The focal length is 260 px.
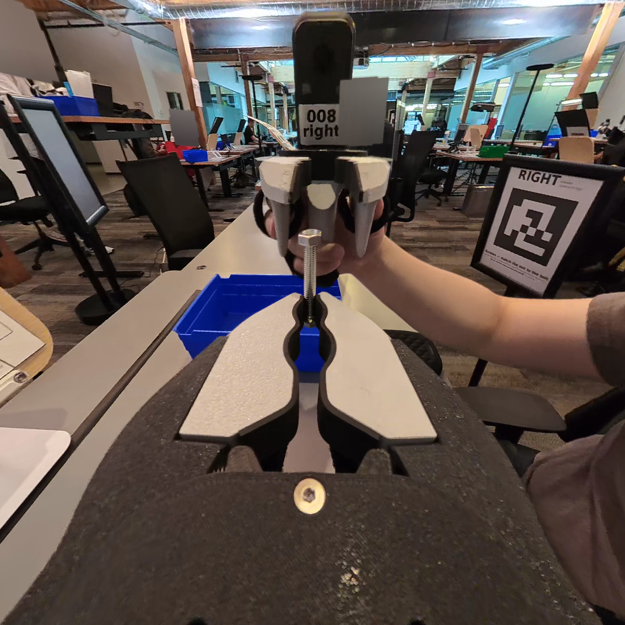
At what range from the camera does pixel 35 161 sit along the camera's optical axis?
133.4 centimetres

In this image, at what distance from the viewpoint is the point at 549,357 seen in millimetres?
303

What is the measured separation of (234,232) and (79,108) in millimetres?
1506

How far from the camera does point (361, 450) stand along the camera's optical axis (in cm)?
6.8

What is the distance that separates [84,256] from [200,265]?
1302 mm

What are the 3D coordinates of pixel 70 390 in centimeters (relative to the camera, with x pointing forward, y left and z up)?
(46.0, 42.5, -13.7)

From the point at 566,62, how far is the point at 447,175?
11.491 ft

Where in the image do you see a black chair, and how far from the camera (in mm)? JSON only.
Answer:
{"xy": [169, 209], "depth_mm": 1334}

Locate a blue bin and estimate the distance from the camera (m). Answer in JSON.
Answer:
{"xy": [236, 304], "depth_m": 0.638}

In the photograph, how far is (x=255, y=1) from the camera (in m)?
4.020

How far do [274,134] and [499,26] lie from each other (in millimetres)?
5410

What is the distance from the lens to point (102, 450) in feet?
1.226

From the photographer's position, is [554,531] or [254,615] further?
[554,531]

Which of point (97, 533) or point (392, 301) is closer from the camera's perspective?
point (97, 533)

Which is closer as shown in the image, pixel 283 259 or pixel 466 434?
pixel 466 434

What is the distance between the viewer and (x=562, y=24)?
14.369ft

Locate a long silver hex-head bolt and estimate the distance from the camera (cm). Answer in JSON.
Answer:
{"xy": [309, 263], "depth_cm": 11.8}

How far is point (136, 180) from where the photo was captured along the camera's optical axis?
1.185 meters

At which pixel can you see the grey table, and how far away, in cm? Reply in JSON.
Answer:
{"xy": [101, 372], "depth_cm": 49.6}

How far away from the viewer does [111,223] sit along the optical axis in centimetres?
384.8

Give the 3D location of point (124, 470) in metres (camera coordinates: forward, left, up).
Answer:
(0.056, 0.040, -0.034)
